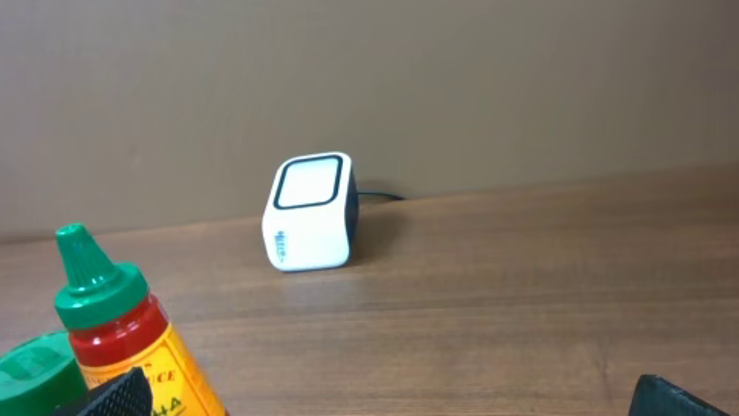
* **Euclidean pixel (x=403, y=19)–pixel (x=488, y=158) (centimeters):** 19.0
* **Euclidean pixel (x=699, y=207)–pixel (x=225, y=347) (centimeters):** 47.5
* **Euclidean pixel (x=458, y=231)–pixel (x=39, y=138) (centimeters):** 58.5
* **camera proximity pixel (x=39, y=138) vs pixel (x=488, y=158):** pixel (x=488, y=158)
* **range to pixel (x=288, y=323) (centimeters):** 44.8
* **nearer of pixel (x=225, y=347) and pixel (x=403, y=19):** pixel (x=225, y=347)
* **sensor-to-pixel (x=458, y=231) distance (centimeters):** 53.9
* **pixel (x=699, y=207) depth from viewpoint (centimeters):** 48.1
